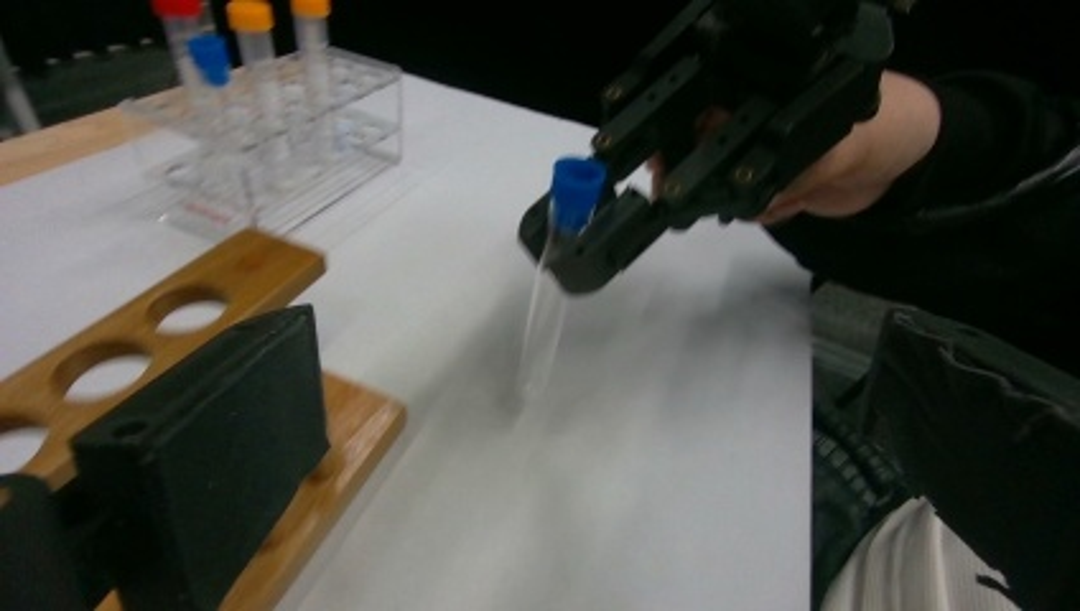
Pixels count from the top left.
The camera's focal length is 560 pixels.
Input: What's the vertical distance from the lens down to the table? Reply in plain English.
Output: The camera is 21.4 cm above the table.
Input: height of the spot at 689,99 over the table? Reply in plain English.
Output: The spot at 689,99 is 14.8 cm above the table.
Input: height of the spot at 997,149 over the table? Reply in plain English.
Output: The spot at 997,149 is 13.7 cm above the table.
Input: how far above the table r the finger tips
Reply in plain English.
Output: The fingertips are 13.6 cm off the table.
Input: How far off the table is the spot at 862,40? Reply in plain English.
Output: Relative to the table, the height of the spot at 862,40 is 18.0 cm.
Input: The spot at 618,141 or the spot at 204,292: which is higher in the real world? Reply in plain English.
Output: The one that's higher is the spot at 618,141.
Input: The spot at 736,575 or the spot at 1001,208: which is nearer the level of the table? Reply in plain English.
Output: The one that's lower is the spot at 736,575.
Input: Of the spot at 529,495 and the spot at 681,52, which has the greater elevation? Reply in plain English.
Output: The one that's higher is the spot at 681,52.
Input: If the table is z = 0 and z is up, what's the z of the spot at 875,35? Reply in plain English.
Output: Measured up from the table, the spot at 875,35 is at 18.2 cm.
